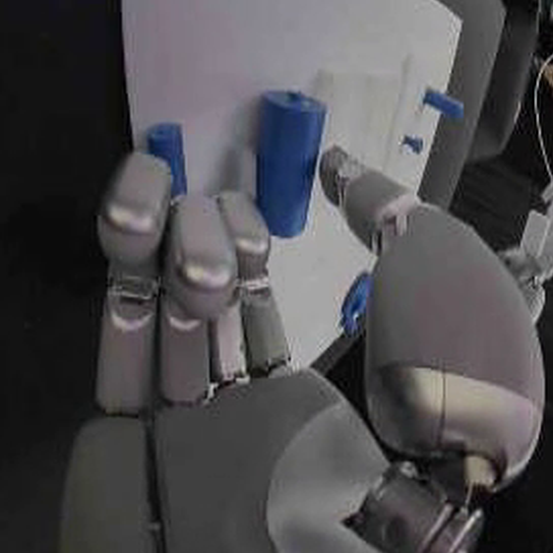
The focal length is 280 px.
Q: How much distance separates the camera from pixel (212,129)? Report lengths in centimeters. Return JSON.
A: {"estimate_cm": 12.2}
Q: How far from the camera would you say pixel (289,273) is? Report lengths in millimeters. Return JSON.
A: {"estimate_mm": 231}
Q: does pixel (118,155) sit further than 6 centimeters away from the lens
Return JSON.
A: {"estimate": true}
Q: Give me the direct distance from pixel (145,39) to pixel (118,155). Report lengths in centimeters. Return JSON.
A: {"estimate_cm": 4.1}
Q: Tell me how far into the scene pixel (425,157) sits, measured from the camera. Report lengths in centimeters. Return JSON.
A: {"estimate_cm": 34.6}
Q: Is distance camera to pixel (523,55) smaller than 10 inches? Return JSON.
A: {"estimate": false}
